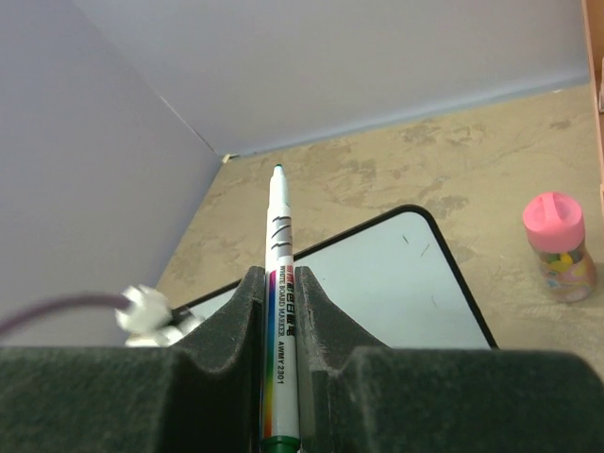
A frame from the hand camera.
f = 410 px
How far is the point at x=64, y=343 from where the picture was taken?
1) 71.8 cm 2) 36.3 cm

1

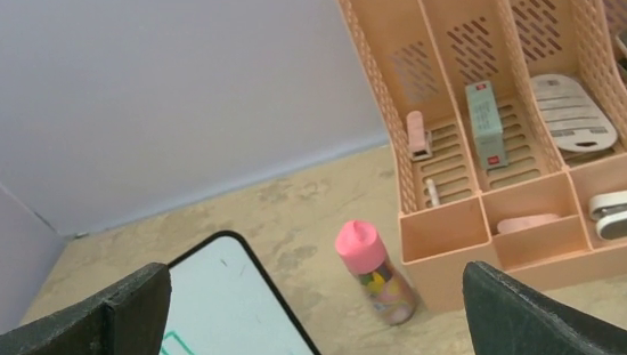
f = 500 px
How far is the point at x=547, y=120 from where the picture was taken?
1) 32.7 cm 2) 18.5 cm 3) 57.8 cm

3

